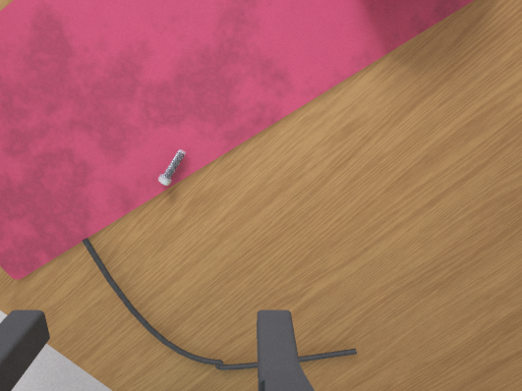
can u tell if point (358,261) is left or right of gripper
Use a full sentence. In the photo, point (358,261) is found to the right of the gripper.
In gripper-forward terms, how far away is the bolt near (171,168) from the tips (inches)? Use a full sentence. Depth-wise, along the approach, the bolt near (171,168) lies in front of the fingers by 9.8 in.
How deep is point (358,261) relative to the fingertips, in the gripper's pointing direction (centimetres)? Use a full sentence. Moving straight along its axis, the tool tip reaches the level of point (358,261) after 26.3 cm.
